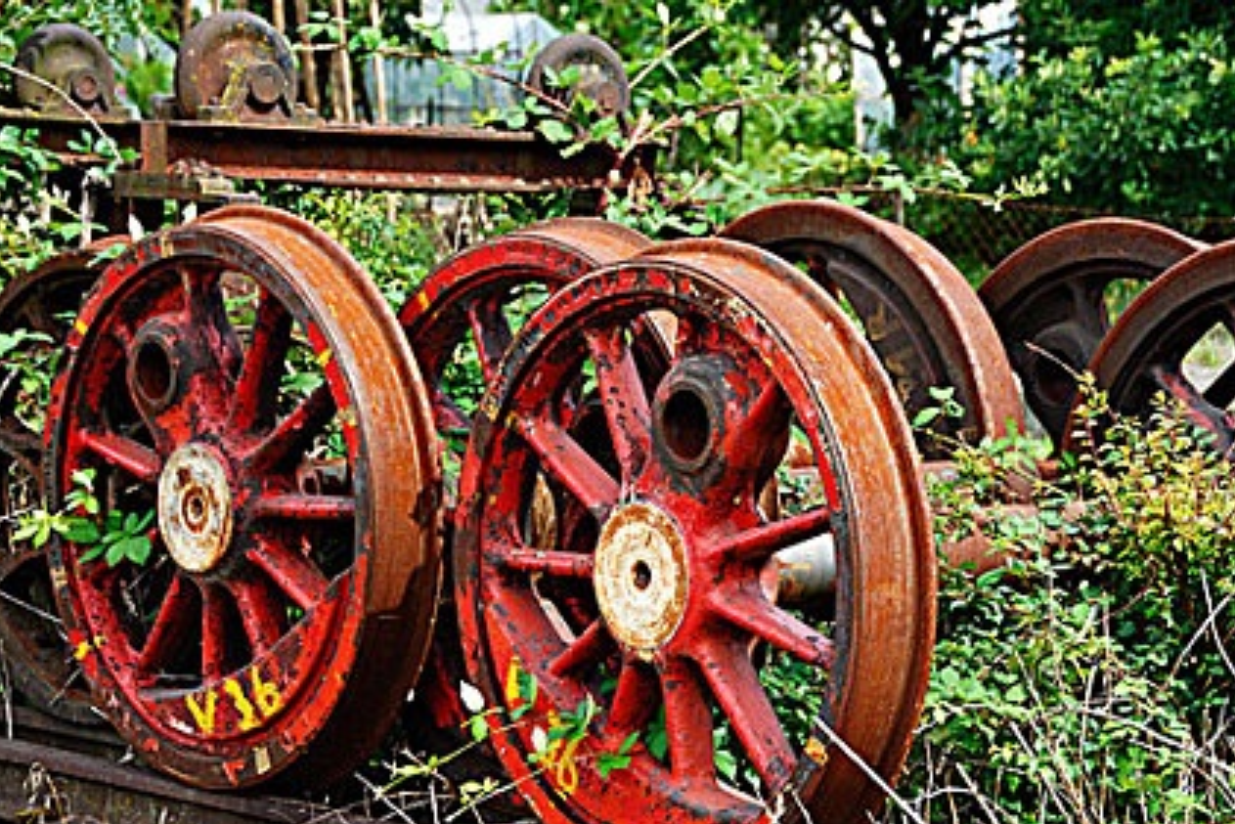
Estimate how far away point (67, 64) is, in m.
6.043
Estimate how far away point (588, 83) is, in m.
6.207
